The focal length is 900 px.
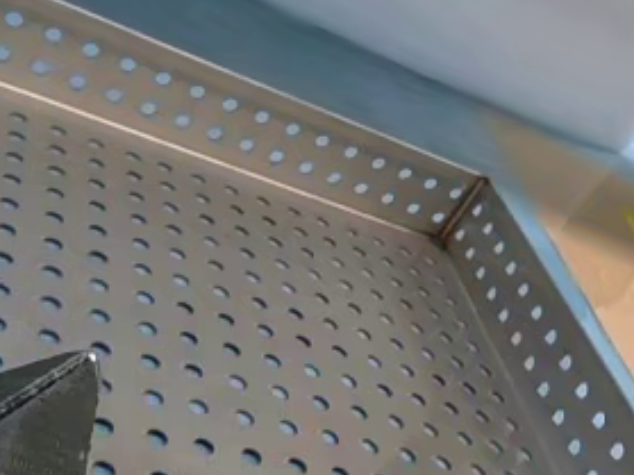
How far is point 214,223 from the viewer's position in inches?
14.57

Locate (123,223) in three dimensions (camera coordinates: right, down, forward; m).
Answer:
(-0.073, -0.005, 0.334)

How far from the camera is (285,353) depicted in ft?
1.044

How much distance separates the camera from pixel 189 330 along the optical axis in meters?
0.299

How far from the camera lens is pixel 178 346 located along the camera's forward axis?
11.39 inches

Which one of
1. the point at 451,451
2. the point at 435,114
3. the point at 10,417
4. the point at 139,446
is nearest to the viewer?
the point at 10,417

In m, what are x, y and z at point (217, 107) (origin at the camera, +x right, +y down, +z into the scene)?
(-0.045, -0.057, 0.397)

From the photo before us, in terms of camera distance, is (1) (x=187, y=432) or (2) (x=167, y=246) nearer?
(1) (x=187, y=432)

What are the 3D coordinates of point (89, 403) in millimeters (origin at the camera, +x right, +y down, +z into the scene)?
(-25, 19, 98)

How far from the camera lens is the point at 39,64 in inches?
14.29

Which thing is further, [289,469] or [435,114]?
[435,114]

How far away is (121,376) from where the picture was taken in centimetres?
26.3

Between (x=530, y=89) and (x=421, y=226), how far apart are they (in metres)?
0.310

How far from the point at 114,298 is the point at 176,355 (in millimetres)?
29

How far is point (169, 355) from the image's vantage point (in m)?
0.283

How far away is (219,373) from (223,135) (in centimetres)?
14.9

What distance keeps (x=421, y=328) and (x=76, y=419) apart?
0.305m

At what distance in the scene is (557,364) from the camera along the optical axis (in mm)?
372

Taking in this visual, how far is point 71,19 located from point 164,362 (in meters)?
0.154

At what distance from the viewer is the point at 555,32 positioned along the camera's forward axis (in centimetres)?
70.2

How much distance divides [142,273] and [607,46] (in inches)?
20.89

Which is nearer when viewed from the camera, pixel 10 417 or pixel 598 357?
pixel 10 417

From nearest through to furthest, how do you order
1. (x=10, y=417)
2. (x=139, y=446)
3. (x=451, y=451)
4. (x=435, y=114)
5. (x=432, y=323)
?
(x=10, y=417) < (x=139, y=446) < (x=451, y=451) < (x=432, y=323) < (x=435, y=114)
